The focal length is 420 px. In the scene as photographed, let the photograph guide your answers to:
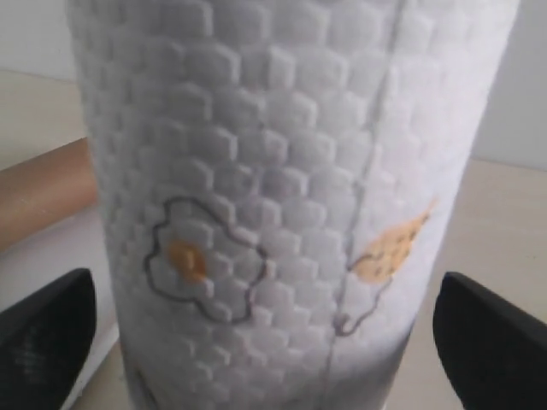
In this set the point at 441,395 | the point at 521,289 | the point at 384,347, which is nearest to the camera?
the point at 384,347

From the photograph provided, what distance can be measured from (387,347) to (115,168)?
0.065 m

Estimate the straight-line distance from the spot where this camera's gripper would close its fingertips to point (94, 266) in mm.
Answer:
220

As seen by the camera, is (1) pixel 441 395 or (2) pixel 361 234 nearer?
(2) pixel 361 234

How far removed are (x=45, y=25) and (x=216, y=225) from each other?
2.070ft

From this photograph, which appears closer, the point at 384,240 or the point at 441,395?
the point at 384,240

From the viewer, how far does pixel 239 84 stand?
0.173ft

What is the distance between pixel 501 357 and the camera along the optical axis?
0.091 m

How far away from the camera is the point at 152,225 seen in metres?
0.070

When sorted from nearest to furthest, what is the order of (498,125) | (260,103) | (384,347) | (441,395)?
(260,103), (384,347), (441,395), (498,125)

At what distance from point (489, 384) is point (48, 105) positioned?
57.5cm

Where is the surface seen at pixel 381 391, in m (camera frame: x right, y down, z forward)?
(0.026, 0.048, 0.101)

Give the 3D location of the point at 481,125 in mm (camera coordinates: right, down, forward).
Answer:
(231, -68, 468)

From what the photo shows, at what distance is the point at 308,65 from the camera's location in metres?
0.051

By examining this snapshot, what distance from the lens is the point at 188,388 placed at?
86mm

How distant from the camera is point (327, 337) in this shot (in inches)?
3.02

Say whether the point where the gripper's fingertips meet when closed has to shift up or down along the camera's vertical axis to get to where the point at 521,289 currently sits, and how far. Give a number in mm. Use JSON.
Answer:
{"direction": "down", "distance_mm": 44}

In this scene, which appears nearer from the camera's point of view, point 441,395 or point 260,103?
point 260,103

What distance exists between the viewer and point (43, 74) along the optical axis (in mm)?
622

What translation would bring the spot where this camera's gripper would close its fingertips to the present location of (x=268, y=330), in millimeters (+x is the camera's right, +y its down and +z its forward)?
(0, -7, -46)

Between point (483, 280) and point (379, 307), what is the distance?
11.18 inches

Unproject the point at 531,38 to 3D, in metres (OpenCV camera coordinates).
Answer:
(0.249, -0.144, 0.409)

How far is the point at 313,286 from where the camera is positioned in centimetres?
6.9

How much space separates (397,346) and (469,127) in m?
0.051

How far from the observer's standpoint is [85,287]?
108 millimetres

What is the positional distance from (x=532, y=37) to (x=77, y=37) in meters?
0.459

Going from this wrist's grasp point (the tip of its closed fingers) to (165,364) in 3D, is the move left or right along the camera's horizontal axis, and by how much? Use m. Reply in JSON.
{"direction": "left", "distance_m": 0.021}
